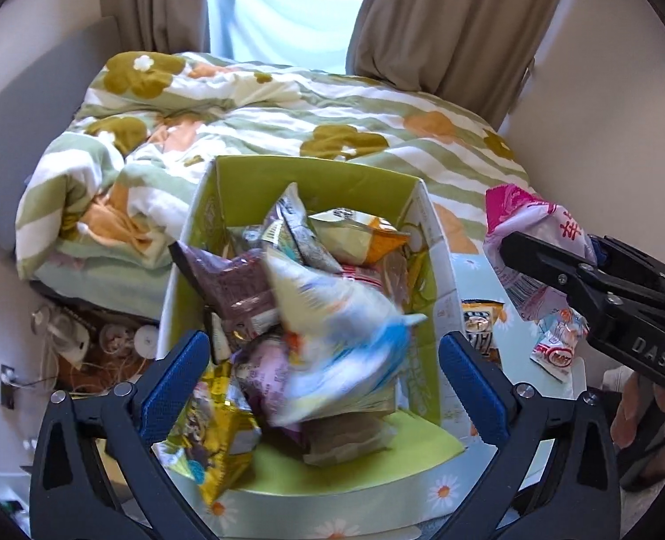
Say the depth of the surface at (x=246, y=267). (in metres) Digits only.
0.184

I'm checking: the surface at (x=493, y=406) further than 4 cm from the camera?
Yes

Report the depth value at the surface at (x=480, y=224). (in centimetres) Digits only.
70.4

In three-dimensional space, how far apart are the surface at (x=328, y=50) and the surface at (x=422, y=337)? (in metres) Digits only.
1.335

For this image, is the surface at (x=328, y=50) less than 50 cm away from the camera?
No

